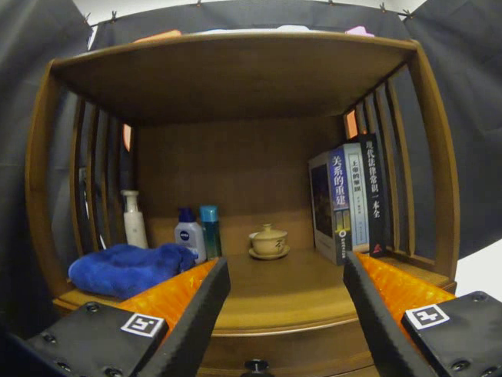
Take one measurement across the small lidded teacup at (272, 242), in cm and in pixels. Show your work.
Real size ~ 7.4 cm
Edge pixels: (249, 242), (287, 242)
Size in pixels = 287 - 249 = 38 px
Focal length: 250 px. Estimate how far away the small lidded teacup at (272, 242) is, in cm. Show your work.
Depth = focal length * real size / size in pixels = 250 * 7.4 / 38 = 48.7 cm
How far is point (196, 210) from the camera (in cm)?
53.3
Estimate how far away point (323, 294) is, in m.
0.288
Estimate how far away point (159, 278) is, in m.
0.241
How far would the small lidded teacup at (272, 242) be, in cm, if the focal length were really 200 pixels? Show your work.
Depth = focal length * real size / size in pixels = 200 * 7.4 / 38 = 38.9 cm
